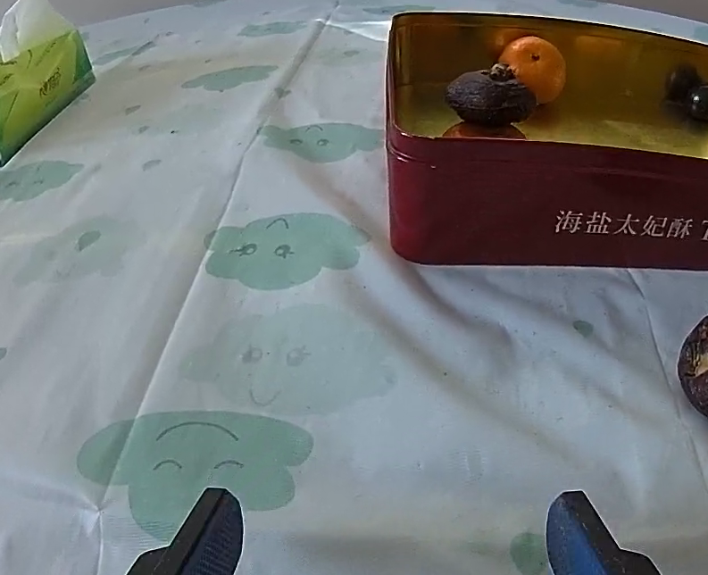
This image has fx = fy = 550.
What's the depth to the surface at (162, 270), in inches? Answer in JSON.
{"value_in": 8.3}
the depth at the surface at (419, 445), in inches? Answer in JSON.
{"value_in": 5.8}
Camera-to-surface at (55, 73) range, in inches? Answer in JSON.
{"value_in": 13.8}
